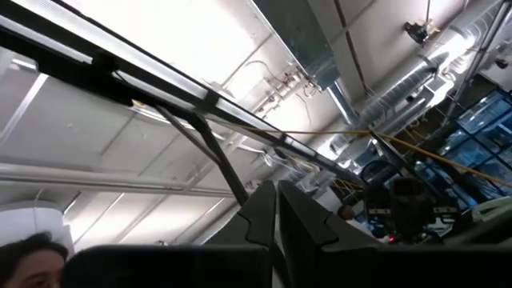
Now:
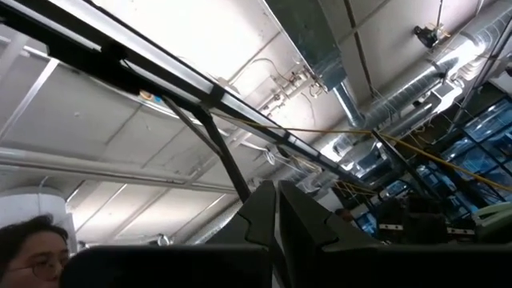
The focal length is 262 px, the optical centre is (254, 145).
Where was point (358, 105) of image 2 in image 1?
[353, 102]
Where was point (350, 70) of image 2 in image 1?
[342, 68]
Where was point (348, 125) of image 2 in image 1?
[343, 123]
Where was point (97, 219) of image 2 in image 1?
[95, 229]
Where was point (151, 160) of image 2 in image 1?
[148, 168]
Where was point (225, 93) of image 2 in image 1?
[219, 98]
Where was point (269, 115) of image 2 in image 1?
[264, 117]
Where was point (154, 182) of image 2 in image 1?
[152, 190]
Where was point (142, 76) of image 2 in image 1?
[134, 86]
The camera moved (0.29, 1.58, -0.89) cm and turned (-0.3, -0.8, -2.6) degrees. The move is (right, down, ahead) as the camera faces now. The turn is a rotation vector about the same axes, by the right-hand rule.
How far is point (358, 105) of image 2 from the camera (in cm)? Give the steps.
Match in image 1: (353, 102)
Lens distortion: small
Without the rotation = (353, 102) rotated by (0.3, 0.8, 2.6) degrees = (359, 105)
Disparity in x = 359 - 358 = 1 px, too small to triangulate
Depth by eye ~ 491.0 cm
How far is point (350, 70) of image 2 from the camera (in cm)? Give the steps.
Match in image 1: (342, 68)
Lens distortion: small
Without the rotation = (342, 68) rotated by (0.3, 0.8, 2.6) degrees = (350, 70)
Disparity in x = 350 - 350 = 0 px, too small to triangulate
Depth by eye ~ 390.5 cm
